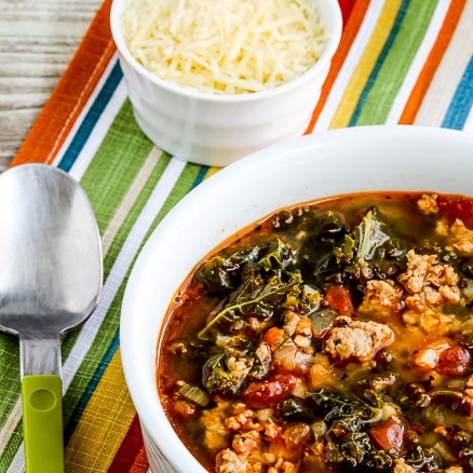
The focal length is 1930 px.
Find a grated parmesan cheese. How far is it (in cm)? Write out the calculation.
Pixel: (224, 28)
Edges: (122, 22), (325, 35)
Apparent size = √((325 - 122)² + (35 - 22)²) = 203 px
True size ≈ 6.9 cm
Distance from the camera = focal length · true size / apparent size = 1930 · 6.9 / 203 = 65.6 cm
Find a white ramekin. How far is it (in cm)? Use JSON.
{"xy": [223, 111], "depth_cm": 63.3}
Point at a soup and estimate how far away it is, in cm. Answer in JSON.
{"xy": [408, 374], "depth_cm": 55.2}
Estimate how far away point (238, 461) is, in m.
0.53
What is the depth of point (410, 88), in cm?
68.3
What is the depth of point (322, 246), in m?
0.58
